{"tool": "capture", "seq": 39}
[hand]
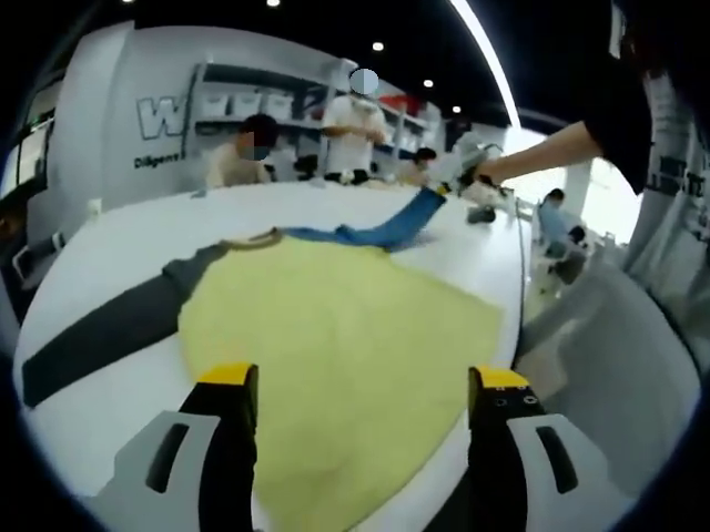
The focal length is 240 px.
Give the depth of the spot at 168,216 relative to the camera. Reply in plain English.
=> It's roughly 50 cm from the lens.
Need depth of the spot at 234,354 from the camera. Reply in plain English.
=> Roughly 18 cm.
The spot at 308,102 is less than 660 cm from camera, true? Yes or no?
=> Yes.
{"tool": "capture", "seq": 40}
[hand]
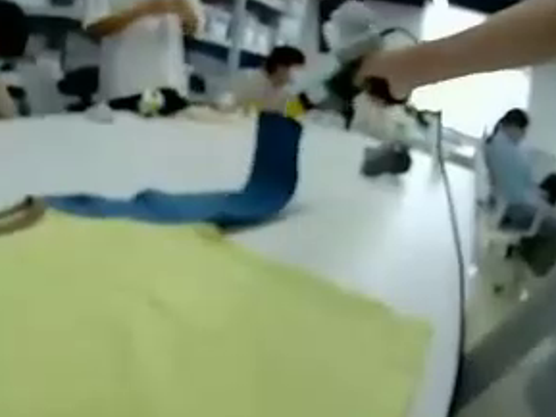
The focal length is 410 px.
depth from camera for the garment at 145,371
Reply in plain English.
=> The garment at 145,371 sits about 22 cm away.
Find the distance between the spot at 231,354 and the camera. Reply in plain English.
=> Approximately 26 cm.
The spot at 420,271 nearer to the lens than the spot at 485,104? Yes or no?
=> Yes.
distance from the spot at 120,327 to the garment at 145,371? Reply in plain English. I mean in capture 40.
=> roughly 5 cm
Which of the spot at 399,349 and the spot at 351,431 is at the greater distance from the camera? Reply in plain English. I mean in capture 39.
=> The farther one is the spot at 399,349.
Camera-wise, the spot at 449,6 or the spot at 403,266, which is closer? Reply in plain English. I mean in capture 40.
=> the spot at 403,266
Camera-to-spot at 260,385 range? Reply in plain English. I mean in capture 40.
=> Its depth is about 24 cm.
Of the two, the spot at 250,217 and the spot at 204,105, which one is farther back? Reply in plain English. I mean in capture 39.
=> My answer is the spot at 204,105.
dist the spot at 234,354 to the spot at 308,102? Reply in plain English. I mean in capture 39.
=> That's roughly 345 cm.
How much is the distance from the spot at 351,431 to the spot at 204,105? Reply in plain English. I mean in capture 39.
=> That's roughly 240 cm.
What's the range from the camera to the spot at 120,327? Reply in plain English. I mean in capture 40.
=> About 26 cm from the camera.
